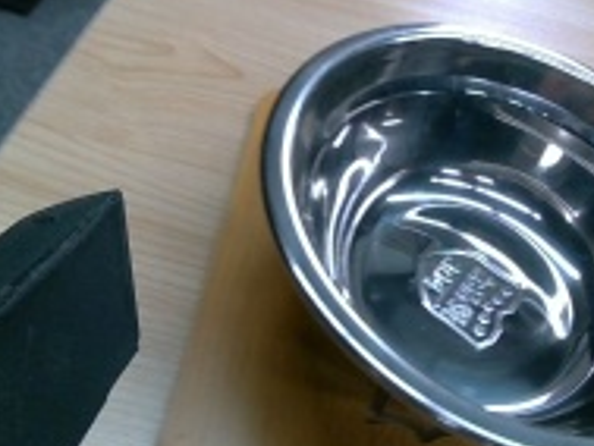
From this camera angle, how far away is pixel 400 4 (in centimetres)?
30.1

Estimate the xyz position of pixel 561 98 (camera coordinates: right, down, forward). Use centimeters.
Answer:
(8.5, -4.0, 20.8)

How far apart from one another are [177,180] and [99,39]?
0.228 ft

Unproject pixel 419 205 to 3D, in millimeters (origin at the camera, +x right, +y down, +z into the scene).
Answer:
(39, -5, 212)

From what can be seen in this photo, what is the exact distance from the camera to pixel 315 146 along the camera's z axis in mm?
178

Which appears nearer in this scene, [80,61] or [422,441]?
[422,441]

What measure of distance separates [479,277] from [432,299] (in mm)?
18

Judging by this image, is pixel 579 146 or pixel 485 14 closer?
pixel 579 146

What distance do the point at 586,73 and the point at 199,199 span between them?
0.127 meters

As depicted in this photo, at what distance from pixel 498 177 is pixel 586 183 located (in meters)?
0.028

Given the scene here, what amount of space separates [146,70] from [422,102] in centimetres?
9.7

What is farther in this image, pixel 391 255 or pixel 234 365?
pixel 391 255

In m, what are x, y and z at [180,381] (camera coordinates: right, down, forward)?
(-0.027, 0.037, 0.170)

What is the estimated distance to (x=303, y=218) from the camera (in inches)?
5.87

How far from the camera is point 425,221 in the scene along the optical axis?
0.691ft

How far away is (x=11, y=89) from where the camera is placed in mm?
1124

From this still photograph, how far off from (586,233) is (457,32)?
75 mm

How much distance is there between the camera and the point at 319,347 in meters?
0.181

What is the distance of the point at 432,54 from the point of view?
0.663 ft

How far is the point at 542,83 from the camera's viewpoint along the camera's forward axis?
20.8 centimetres

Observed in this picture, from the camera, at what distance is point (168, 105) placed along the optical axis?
9.14 inches

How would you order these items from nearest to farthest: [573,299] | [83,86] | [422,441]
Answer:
[422,441], [573,299], [83,86]

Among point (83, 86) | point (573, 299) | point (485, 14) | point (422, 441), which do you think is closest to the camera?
point (422, 441)
